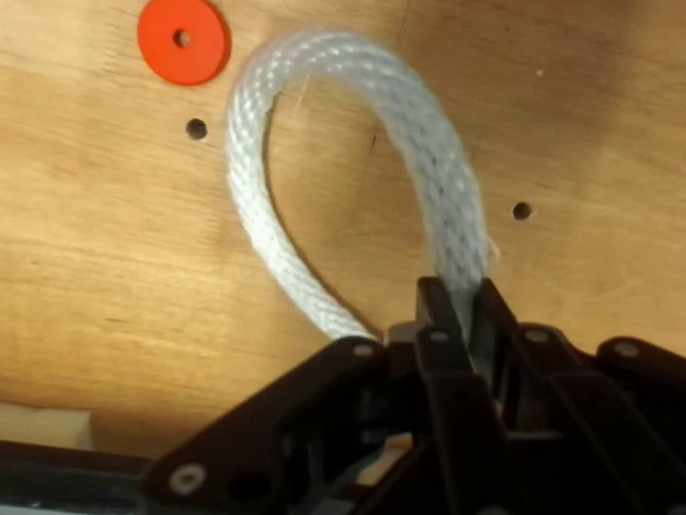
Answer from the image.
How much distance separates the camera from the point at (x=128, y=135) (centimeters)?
25.1 cm.

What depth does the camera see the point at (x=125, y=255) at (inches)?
10.8 in.

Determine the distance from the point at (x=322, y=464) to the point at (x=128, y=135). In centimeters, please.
19.7 cm.

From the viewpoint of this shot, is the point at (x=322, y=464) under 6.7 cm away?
No.

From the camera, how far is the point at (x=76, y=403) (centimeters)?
30.7 cm.

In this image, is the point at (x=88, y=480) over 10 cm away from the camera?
Yes.

